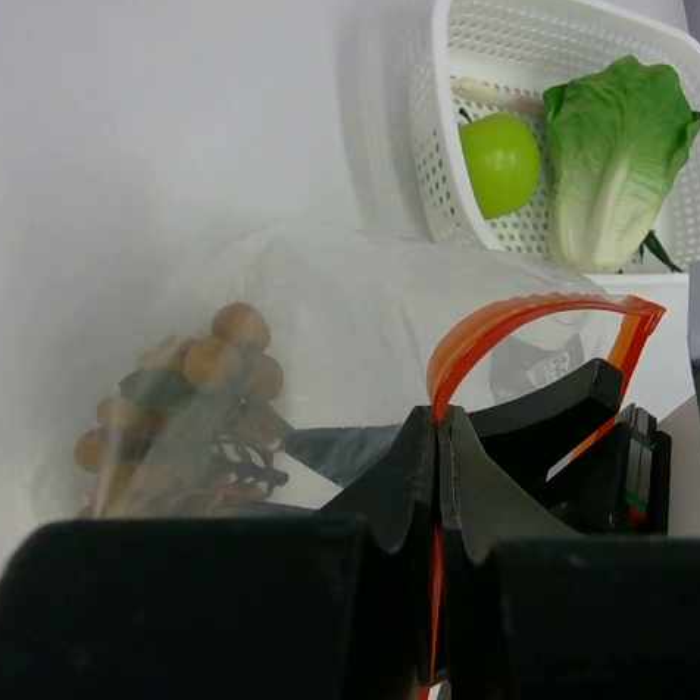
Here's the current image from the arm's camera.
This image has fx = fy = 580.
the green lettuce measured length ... 165 mm.
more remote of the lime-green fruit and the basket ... The basket.
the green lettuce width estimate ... 110 mm.
